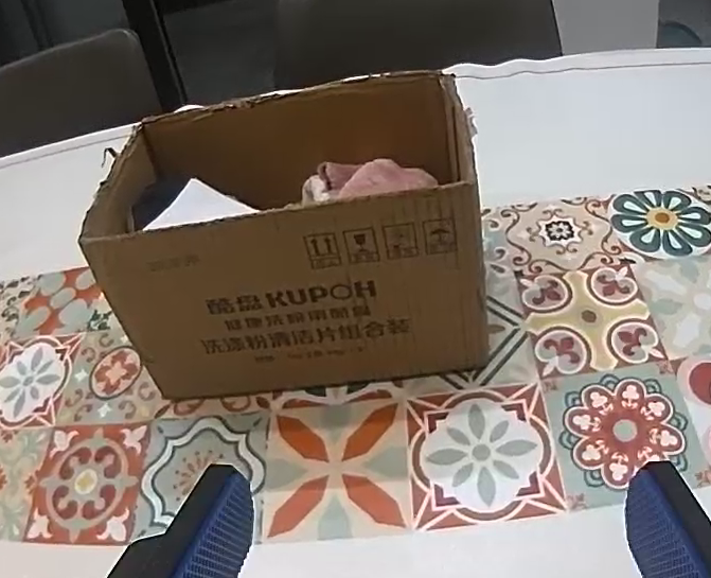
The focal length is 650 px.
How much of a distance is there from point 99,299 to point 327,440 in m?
0.284

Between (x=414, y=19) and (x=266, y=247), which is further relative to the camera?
(x=414, y=19)

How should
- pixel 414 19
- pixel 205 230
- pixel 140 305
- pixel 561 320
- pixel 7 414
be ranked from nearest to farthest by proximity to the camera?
pixel 205 230 < pixel 140 305 < pixel 561 320 < pixel 7 414 < pixel 414 19

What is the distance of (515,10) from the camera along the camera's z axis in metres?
0.781

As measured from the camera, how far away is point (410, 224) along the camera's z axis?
1.136ft

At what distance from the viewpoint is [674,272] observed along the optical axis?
0.466 m

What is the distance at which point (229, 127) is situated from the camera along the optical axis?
470 millimetres

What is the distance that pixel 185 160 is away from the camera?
48.7cm

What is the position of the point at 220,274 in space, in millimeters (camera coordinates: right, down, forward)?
(-78, -9, 374)

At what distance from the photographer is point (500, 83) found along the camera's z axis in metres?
0.733

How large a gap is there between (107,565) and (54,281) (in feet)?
1.081

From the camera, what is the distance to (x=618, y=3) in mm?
1470

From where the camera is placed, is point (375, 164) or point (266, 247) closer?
point (266, 247)

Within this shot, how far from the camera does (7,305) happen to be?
1.970 ft

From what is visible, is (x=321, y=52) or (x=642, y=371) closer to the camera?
(x=642, y=371)

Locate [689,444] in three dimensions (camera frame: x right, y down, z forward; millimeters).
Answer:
(205, 97, 360)

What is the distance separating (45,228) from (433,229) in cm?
52.8

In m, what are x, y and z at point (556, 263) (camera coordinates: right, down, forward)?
(0.158, -0.020, 0.498)

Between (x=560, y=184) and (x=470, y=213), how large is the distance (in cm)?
26.6

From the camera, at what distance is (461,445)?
396 mm

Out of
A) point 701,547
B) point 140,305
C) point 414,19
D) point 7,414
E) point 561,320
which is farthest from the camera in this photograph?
point 414,19

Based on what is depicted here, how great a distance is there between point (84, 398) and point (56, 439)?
0.042 m

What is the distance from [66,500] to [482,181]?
445 mm
